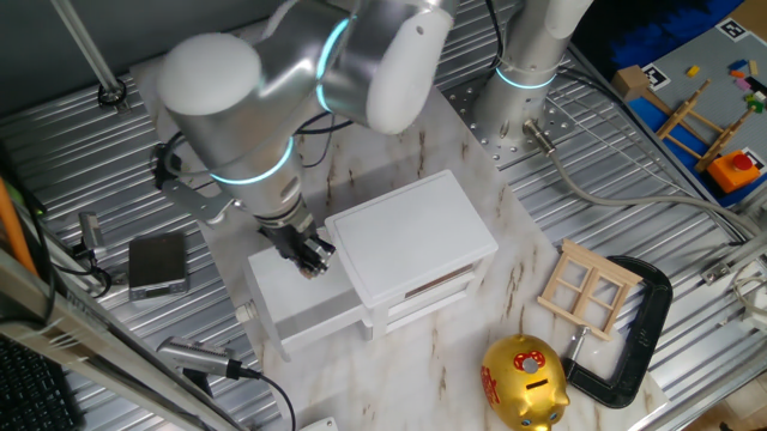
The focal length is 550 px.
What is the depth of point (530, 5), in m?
0.93
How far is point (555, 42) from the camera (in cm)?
97.7
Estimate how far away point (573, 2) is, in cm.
88.7
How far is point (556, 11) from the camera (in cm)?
89.4
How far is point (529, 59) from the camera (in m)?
1.01
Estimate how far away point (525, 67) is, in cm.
103.4
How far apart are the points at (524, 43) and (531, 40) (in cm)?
1.7
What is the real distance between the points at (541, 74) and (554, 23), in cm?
13.6
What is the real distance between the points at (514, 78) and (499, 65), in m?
0.04
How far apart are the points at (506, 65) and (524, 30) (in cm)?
9.2
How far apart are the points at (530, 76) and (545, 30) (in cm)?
11.4
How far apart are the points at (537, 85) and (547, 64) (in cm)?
5.9
